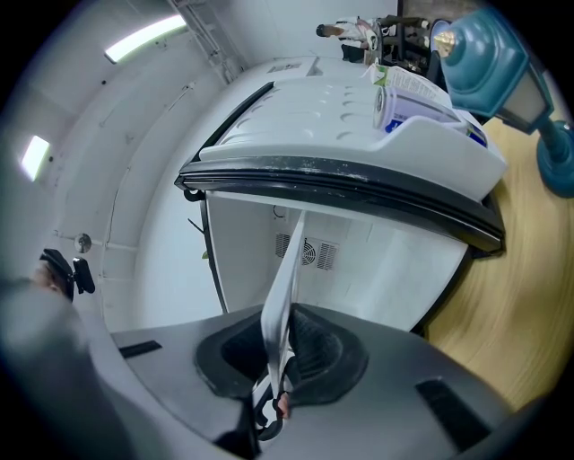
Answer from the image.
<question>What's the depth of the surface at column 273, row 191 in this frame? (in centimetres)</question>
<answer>approximately 13.1 centimeters</answer>
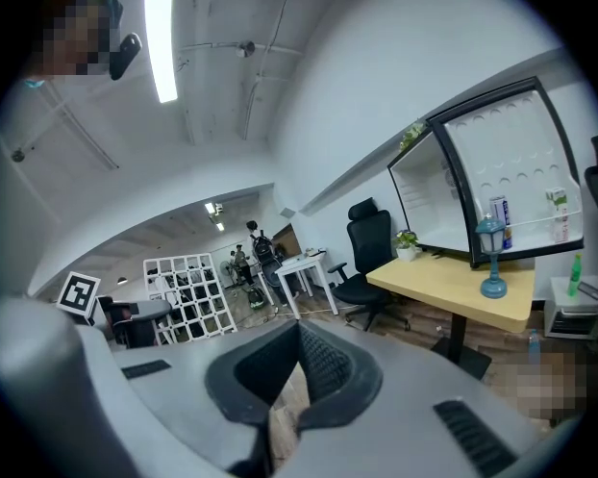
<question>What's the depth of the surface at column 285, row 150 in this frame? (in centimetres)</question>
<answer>approximately 213.4 centimeters</answer>
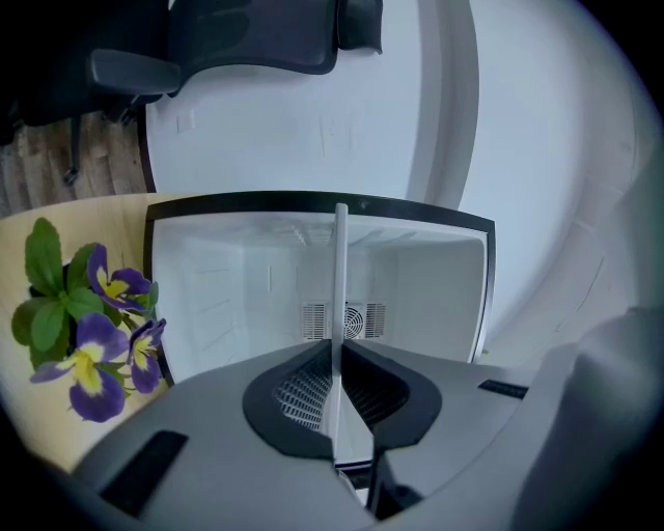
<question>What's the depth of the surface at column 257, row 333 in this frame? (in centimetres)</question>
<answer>approximately 32.9 centimeters</answer>
